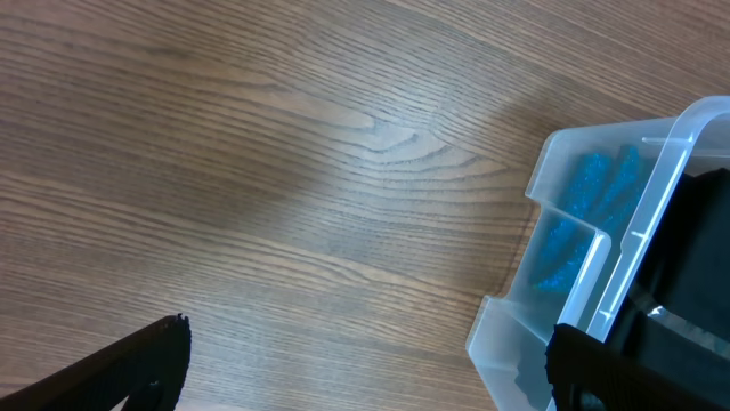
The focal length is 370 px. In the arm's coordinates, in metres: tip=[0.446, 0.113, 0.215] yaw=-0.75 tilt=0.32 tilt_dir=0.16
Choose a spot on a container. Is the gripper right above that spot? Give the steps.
Container: pixel (680, 144)
Where the gripper would land: (313, 194)
Offset right in the image ≈ 0.193 m
Offset up in the image ≈ 0.047 m
Image right, in the arm's axes = (cos(yaw), sin(yaw)) = (cos(-0.75), sin(-0.75)) = (0.732, -0.682)
Image up, in the arm's axes = (-sin(yaw), cos(yaw)) = (0.682, 0.732)
Move = offset right × image right + offset up × image up = 0.193 × (0.732, -0.682) + 0.047 × (0.682, 0.732) = (0.173, -0.097) m
Target = tip + move = (0.446, 0.113) + (0.173, -0.097) = (0.619, 0.016) m
Length of the move = √(0.173² + (-0.097)²) = 0.198 m
Lined up (within 0.02 m)? 0.198 ≥ 0.02, so no
